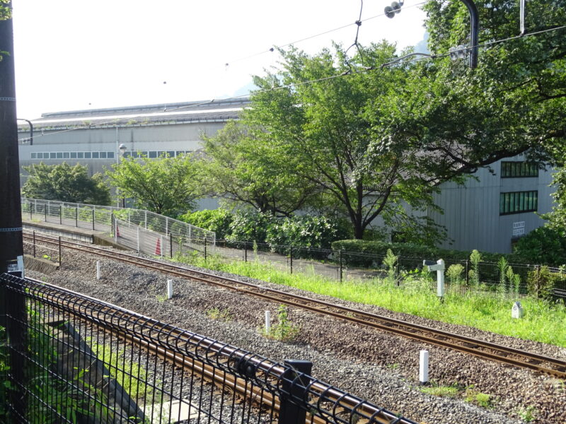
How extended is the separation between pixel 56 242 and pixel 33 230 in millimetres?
9185

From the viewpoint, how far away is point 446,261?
20328 mm

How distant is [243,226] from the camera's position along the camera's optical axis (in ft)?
96.7

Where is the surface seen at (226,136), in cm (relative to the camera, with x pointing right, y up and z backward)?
(-357, 472, -3275)

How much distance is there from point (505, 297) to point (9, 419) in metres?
13.7

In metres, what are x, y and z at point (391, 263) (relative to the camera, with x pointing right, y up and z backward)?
(3.31, -1.58, -15.92)

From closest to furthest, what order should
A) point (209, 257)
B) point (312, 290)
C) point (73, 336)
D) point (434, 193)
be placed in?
point (73, 336), point (312, 290), point (209, 257), point (434, 193)

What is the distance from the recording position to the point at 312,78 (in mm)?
23938

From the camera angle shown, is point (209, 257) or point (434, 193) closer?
point (209, 257)

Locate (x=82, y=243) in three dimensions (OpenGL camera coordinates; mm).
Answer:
(-10823, -1699, -28203)

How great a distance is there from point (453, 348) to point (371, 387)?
2.78 m

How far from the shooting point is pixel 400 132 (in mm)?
20219

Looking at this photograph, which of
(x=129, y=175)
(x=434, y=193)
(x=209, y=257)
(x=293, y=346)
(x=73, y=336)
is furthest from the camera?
(x=129, y=175)

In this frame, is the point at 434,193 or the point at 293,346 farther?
the point at 434,193

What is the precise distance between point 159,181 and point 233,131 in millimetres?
5764

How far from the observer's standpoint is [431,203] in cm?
2516

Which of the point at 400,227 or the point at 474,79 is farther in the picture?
the point at 400,227

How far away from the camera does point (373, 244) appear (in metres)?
23.0

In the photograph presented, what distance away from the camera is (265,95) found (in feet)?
85.7

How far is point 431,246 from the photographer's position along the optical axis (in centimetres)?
2311

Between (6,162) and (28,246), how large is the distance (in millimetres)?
21204

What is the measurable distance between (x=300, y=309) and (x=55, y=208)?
2695 centimetres

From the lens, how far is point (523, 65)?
52.7 ft
